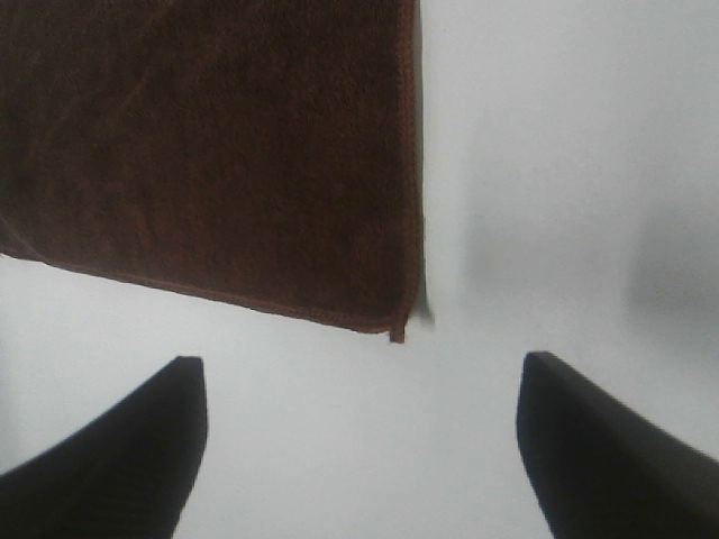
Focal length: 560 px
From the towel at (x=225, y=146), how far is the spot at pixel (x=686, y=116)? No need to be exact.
16 cm

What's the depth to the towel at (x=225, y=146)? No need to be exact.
23 cm

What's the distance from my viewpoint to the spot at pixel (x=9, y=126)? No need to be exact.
34 cm

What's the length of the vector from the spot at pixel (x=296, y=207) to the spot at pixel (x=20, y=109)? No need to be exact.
22 cm

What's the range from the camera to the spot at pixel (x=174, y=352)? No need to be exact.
28 cm

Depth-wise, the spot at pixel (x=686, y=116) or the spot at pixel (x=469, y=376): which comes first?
The spot at pixel (x=686, y=116)

